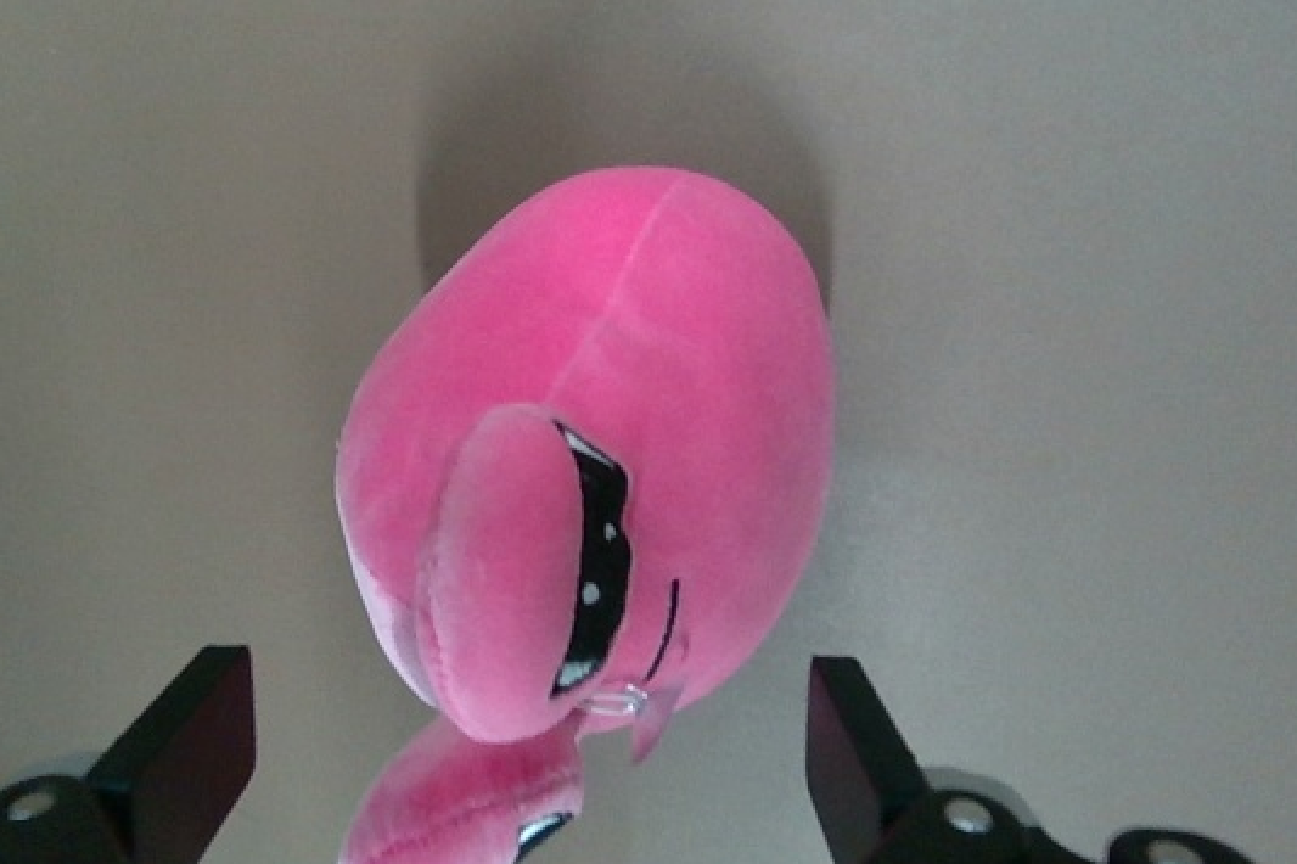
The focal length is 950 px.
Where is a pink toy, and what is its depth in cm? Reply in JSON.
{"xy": [672, 505], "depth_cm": 22.5}
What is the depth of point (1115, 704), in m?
0.359
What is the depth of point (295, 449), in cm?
41.4
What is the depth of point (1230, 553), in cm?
32.9
